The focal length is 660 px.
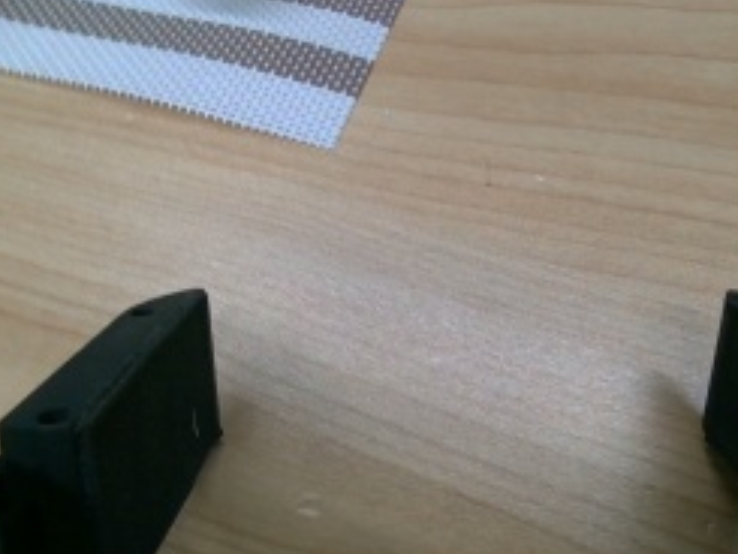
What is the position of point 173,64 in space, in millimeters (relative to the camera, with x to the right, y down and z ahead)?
(-42, -46, 145)

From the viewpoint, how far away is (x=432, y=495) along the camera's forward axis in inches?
3.85

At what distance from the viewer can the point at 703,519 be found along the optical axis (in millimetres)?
94

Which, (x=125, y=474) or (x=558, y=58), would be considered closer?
(x=125, y=474)

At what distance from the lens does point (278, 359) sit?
110 mm

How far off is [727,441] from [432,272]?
5.4 centimetres

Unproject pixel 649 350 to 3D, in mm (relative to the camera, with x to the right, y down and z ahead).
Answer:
(47, 12, 107)

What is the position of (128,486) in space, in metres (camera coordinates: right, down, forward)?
(-0.024, 0.021, 0.066)

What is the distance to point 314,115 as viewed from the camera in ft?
0.445

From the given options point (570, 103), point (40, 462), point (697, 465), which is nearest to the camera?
point (40, 462)

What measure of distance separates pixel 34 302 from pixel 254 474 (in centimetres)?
5.1

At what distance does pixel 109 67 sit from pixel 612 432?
0.413 ft

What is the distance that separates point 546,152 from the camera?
0.422ft

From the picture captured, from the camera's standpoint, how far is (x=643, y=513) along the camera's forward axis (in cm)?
9.5

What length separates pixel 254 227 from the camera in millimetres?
123

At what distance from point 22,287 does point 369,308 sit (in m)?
0.062

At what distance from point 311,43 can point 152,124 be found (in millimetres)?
39

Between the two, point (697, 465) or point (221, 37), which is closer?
point (697, 465)

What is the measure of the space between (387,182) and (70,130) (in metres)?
0.066

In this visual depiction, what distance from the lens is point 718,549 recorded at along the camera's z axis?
3.60 inches

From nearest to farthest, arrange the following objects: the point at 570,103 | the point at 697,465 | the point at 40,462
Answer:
the point at 40,462 → the point at 697,465 → the point at 570,103

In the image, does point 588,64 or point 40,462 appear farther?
point 588,64

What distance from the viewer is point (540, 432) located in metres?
0.101
